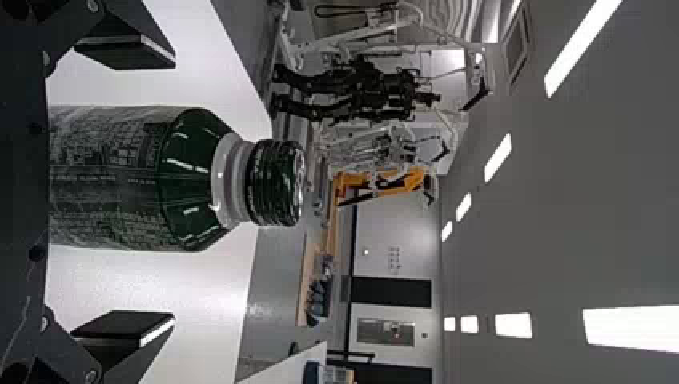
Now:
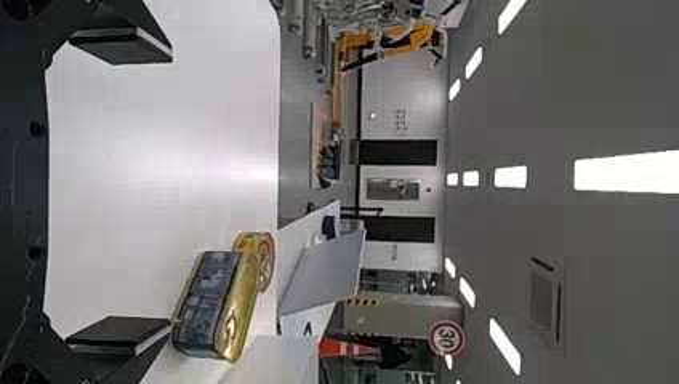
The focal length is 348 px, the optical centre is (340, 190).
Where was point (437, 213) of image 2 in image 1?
[435, 363]
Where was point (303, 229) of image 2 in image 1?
[280, 378]
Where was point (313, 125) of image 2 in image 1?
[305, 258]
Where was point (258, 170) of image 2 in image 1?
[217, 293]
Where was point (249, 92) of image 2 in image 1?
hidden
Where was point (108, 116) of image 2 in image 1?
out of view
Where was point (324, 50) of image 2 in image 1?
[322, 186]
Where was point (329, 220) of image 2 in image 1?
[312, 367]
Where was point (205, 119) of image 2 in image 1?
hidden
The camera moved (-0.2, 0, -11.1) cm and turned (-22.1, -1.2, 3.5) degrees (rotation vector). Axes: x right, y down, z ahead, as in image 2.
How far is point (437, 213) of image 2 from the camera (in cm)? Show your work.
Match in image 1: (435, 363)
Lens distortion: small
With the camera's turn undone = (435, 363) rotated by (22.1, 1.2, -3.5) degrees = (439, 211)
Disparity in x = 439 − 437 = 2 px, too small to triangulate
Depth by eye ≈ 732.0 cm
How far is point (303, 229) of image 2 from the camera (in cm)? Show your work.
Match in image 1: (280, 378)
Lens distortion: small
With the camera's turn undone = (280, 378) rotated by (22.1, 1.2, -3.5) degrees = (300, 231)
Disparity in x = 300 − 303 = -3 px, too small to triangulate
Depth by eye ≈ 118.0 cm
